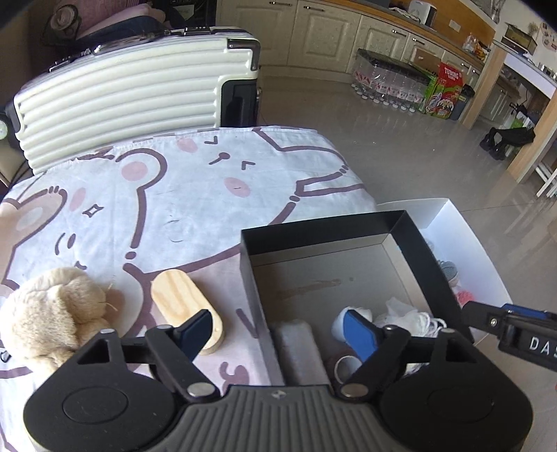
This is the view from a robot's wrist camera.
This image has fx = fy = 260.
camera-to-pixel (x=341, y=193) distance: 0.383 m.
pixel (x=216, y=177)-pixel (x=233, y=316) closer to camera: Pixel (x=233, y=316).
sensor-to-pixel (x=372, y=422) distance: 0.048 m.
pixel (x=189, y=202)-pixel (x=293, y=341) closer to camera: Pixel (x=293, y=341).
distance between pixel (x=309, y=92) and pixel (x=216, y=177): 0.953 m.
